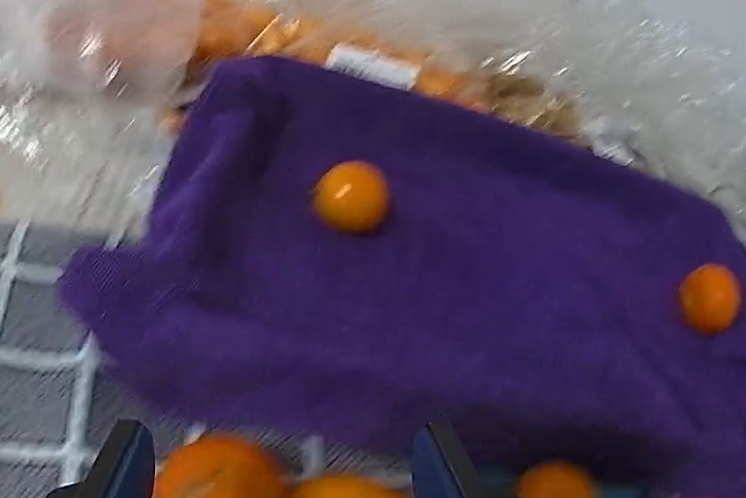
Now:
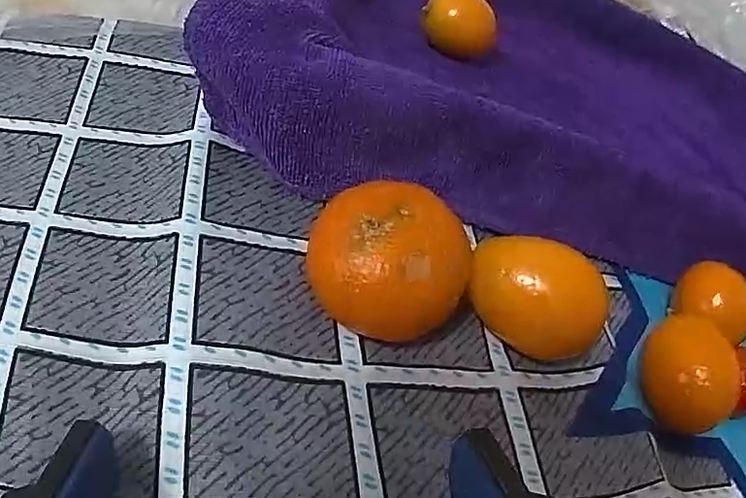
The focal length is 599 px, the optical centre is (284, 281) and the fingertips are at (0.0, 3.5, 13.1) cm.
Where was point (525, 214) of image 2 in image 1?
[364, 430]
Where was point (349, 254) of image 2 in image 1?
out of view
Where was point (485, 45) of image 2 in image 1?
[377, 218]
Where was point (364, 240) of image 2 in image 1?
out of view
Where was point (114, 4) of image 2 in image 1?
[30, 195]
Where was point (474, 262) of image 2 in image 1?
out of view
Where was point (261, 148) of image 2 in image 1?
[131, 382]
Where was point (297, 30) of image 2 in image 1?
[146, 296]
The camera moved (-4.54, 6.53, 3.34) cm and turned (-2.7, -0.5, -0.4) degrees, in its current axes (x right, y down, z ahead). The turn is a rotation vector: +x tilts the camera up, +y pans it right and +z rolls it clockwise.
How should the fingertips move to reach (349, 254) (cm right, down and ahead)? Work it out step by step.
In image 1: out of view, so can't triangulate
Depth ~ 13.7 cm
Right of the camera = (x - centre x) * depth / focal length = (349 - 284) * 13.7 / 599 = 1.5 cm
Down from the camera = (y - centre y) * depth / focal length = (254 - 281) * 13.7 / 599 = -0.6 cm
Offset = (right, down, depth) - fingertips = (1.5, -0.6, 13.7) - (0.0, 3.5, 13.1) = (1.5, -4.1, 0.6) cm
Would closing now pinch that exact spot? no
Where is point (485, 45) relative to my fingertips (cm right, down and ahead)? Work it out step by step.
In image 1: (377, 218)
Lens distortion: too large to triangulate
Depth ~ 24.4 cm
Right of the camera ~ 9.1 cm
Down from the camera ~ -10.7 cm
Offset = (right, down, depth) - fingertips = (9.1, -10.7, 24.4) - (0.0, 3.5, 13.1) = (9.1, -14.2, 11.3) cm
Would closing now pinch that exact spot? no
